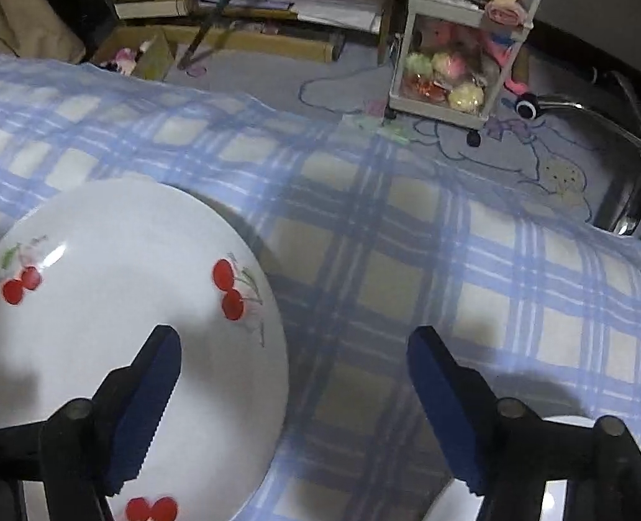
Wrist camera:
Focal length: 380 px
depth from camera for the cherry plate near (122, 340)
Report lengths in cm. approximately 17 cm
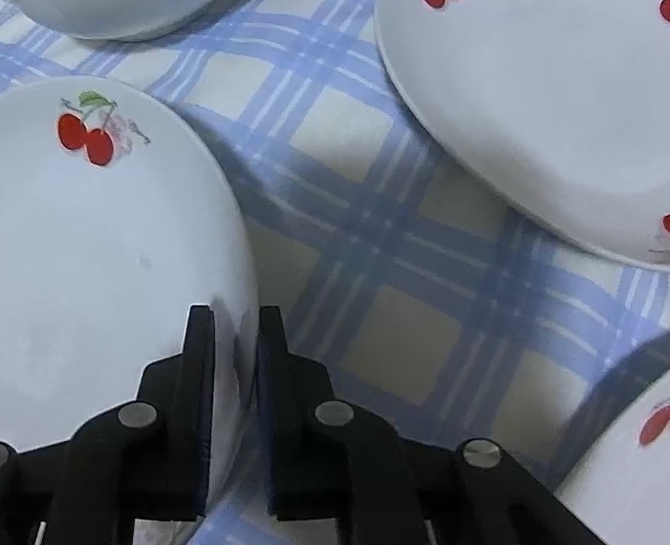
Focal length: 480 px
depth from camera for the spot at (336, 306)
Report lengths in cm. approximately 15 cm
